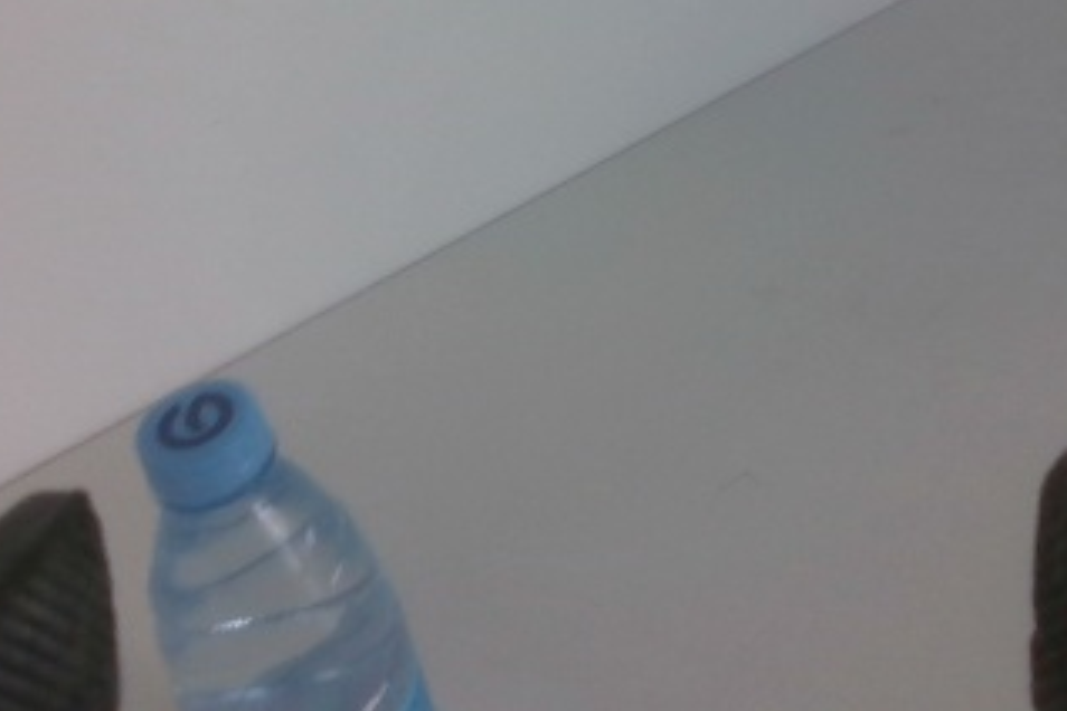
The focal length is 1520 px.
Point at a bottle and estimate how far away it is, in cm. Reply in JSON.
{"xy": [307, 705], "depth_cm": 40.4}
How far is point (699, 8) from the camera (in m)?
0.738
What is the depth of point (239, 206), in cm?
63.8
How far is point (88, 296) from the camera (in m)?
0.616
